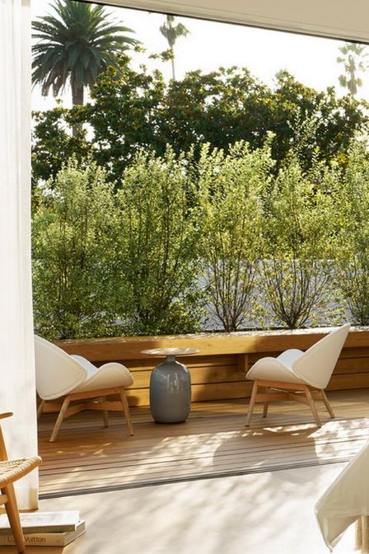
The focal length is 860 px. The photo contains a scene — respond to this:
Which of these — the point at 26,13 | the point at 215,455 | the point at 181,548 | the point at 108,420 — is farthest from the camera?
the point at 108,420

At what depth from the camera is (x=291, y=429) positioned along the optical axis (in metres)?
6.76

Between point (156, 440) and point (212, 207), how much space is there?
3.58 metres

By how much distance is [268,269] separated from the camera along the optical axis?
31.5 feet

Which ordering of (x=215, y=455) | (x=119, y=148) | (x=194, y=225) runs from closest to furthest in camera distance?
(x=215, y=455)
(x=194, y=225)
(x=119, y=148)

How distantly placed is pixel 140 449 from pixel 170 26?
24.1 feet

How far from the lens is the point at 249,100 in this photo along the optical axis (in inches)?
470

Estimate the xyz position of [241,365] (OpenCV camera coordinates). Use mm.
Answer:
(568, 880, 8544)

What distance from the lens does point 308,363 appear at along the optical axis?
6.72 m

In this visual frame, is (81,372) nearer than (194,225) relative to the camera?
Yes

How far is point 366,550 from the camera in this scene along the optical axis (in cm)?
359

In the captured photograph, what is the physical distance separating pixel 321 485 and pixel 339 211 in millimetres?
5643

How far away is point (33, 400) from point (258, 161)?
18.4 ft

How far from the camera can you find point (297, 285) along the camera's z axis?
32.1 ft

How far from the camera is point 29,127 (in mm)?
4599

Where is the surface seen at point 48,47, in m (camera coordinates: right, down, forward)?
(-1.97, -3.31, 12.53)

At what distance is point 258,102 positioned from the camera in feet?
39.3

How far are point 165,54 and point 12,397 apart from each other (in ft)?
26.6

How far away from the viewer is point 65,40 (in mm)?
12614

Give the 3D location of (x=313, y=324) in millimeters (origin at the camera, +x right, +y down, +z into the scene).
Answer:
(1498, 552, 10038)

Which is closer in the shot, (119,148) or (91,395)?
(91,395)

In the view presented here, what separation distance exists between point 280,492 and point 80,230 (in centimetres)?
465

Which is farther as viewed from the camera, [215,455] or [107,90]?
[107,90]
